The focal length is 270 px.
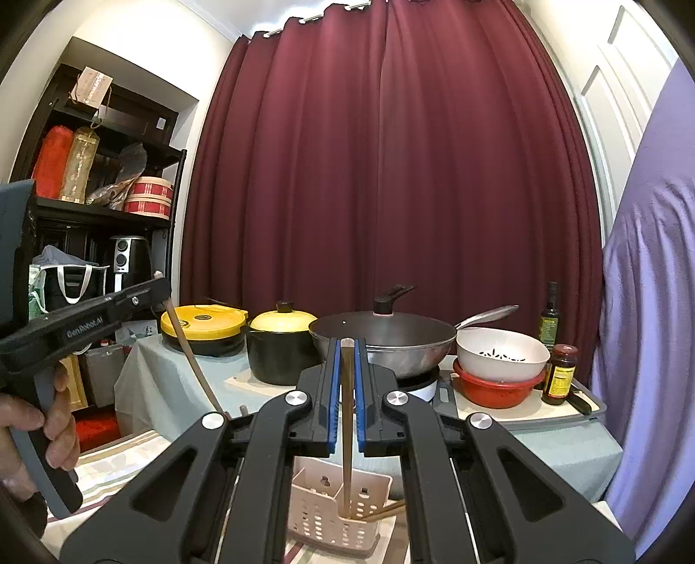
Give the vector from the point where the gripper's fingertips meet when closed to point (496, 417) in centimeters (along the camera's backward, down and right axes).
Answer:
(-29.4, 23.9, 29.7)

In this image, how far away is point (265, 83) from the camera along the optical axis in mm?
1083

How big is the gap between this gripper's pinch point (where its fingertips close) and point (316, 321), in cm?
47.7

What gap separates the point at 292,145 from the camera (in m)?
1.064

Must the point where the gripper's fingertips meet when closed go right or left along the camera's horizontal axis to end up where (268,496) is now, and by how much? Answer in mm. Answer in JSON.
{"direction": "left", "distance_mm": 17}

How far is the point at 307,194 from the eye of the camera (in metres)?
1.028

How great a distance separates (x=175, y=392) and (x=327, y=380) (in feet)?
2.436

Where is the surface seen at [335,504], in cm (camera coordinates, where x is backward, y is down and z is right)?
(-23.0, 26.3, -1.5)

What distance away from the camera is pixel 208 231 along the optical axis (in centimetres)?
114.9

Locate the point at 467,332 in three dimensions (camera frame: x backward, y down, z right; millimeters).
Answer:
(-607, 132, 295)

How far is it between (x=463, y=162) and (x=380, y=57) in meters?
0.619

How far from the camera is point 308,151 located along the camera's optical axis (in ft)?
3.347

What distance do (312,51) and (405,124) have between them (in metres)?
0.752

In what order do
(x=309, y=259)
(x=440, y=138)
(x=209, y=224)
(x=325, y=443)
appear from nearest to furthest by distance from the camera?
(x=325, y=443) → (x=440, y=138) → (x=309, y=259) → (x=209, y=224)

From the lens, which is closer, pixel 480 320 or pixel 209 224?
pixel 480 320

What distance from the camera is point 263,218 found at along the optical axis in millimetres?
1070

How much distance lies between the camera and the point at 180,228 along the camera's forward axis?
1.089 meters

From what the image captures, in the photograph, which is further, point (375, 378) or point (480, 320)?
point (480, 320)

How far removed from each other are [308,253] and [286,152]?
0.472 m

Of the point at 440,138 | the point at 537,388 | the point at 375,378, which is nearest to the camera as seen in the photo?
the point at 375,378

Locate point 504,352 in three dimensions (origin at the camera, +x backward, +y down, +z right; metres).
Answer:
(-0.584, 0.188, 0.403)

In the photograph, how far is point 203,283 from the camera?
114.5cm

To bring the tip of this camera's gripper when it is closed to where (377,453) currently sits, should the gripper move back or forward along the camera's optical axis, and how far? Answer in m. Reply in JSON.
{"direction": "back", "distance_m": 0.066}

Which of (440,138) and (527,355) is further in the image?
(440,138)

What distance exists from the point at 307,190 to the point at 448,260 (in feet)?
1.980

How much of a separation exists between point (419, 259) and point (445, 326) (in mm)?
372

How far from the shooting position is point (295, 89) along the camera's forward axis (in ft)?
3.421
